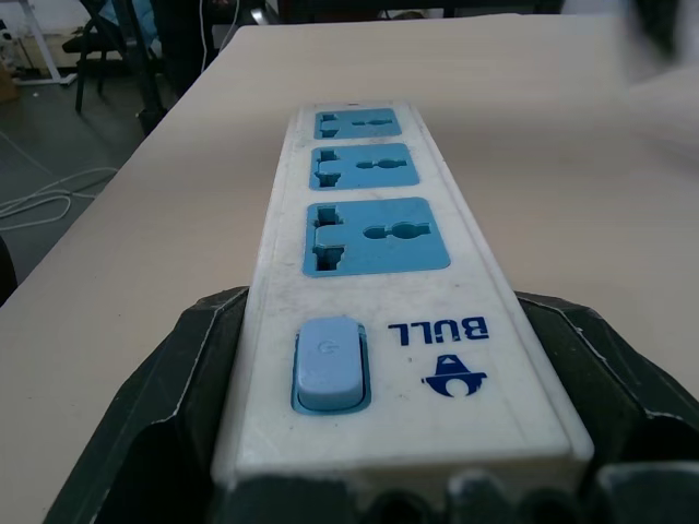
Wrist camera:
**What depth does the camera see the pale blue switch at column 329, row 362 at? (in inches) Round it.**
3 inches

